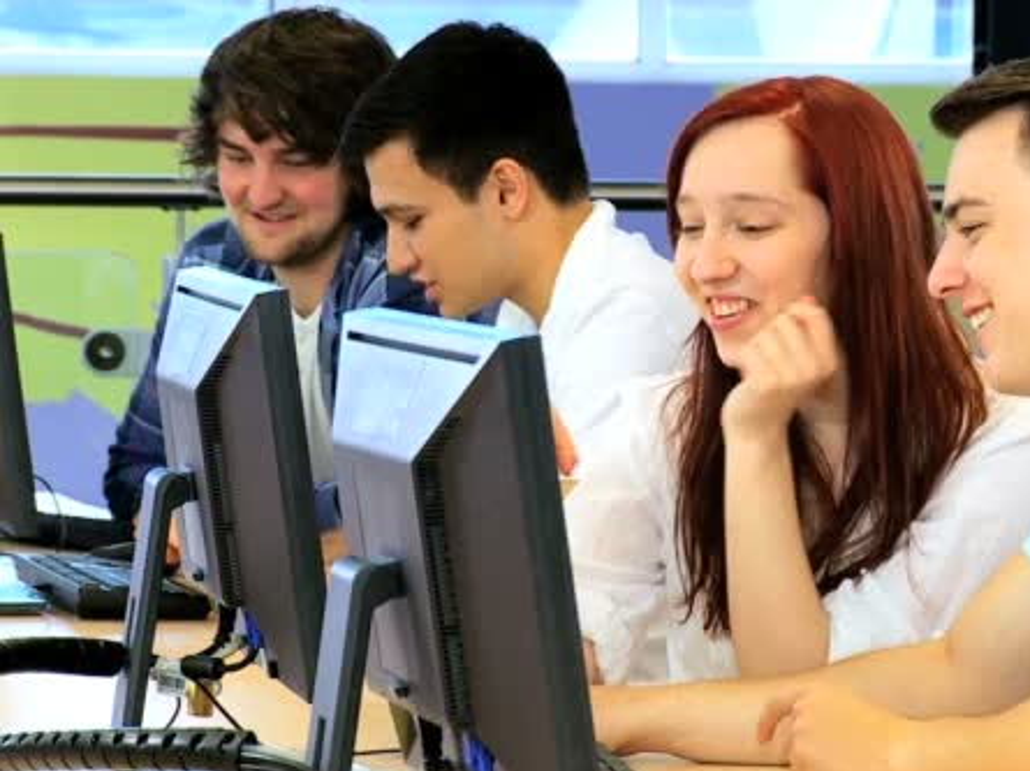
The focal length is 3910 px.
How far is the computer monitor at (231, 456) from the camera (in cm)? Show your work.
Edges: (220, 271), (274, 676)
Physical size ≈ 32.4 cm
Size in pixels = sqrt((274 - 220)^2 + (676 - 271)^2) = 409 px
Distance from the camera = focal length * physical size / size in pixels = 3910 * 32.4 / 409 = 309.7 cm
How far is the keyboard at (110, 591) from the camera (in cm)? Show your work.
Edges: (28, 586), (205, 596)
Physical size ≈ 19.0 cm
Size in pixels = sqrt((205 - 28)^2 + (596 - 586)^2) = 177 px
Distance from the camera = focal length * physical size / size in pixels = 3910 * 19.0 / 177 = 419.7 cm
